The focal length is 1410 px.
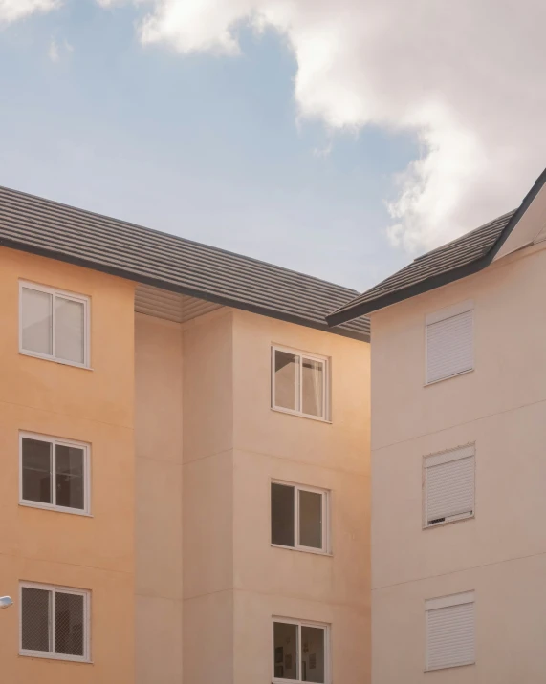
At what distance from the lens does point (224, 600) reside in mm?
29438

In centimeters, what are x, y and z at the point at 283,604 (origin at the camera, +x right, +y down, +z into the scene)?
(22, 559, 3008)

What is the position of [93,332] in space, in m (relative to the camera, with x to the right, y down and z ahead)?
(-3.62, -0.18, 28.45)

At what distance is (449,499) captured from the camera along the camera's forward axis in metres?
27.8

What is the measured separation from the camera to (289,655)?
3005 centimetres

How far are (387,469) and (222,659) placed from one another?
521 centimetres

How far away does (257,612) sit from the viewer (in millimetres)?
29562

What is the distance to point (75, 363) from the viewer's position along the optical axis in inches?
1105

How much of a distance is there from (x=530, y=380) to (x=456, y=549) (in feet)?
11.8

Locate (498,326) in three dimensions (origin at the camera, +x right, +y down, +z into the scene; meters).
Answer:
(4.41, -0.31, 27.59)

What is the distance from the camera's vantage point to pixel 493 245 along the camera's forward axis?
26.9 meters

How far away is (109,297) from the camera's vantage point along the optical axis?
29000 millimetres

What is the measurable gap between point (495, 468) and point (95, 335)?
838 cm

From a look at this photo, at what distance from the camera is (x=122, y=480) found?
92.5 feet

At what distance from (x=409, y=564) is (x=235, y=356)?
5978 mm

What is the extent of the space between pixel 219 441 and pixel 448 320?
5.68 m

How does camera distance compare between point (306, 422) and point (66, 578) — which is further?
point (306, 422)

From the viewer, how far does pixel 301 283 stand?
33844 mm

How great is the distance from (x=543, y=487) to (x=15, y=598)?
990 centimetres

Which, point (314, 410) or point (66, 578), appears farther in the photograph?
point (314, 410)
